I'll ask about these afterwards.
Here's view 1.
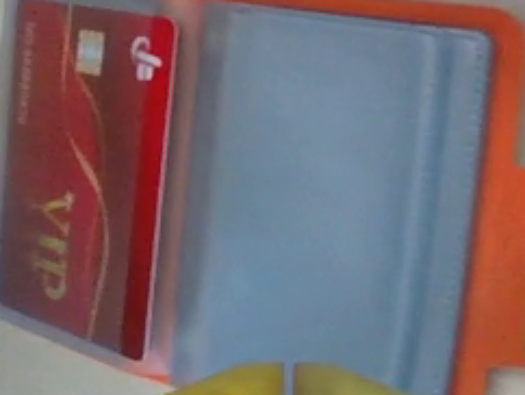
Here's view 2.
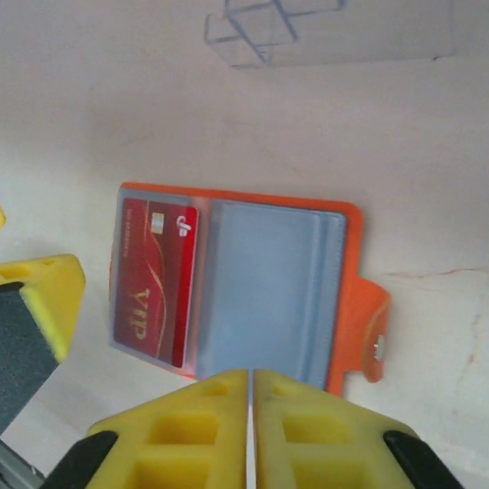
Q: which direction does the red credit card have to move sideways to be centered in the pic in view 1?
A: right
